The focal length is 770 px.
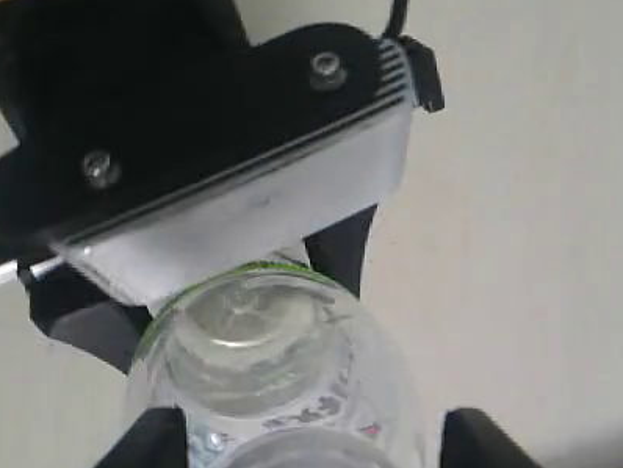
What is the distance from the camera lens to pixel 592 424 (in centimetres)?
35.3

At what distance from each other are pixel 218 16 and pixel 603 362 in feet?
0.853

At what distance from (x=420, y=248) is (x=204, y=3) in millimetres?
193

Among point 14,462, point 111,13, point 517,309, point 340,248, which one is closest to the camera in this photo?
point 111,13

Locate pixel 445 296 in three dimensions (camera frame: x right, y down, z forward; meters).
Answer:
(0.060, 0.028, 0.346)

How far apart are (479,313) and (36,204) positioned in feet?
0.815

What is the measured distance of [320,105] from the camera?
0.140 m

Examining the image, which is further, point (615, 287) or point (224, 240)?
point (615, 287)

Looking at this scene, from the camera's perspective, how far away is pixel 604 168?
0.359 m

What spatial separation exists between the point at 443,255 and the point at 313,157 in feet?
0.714

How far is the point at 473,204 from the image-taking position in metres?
0.350

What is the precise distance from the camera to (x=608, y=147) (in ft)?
1.180

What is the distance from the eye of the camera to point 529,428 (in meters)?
0.349

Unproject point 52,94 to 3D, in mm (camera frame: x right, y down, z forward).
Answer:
(-58, -31, 174)

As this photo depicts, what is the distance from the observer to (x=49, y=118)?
173 mm

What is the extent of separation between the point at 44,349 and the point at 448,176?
0.190 m

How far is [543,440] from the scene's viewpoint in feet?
1.148

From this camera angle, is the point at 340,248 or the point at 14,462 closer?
the point at 340,248

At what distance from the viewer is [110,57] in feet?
0.568

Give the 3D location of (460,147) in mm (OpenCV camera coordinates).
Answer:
(67, -39, 350)

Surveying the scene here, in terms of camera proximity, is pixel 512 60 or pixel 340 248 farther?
pixel 512 60

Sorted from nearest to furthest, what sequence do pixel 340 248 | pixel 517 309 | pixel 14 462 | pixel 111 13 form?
pixel 111 13 < pixel 340 248 < pixel 14 462 < pixel 517 309
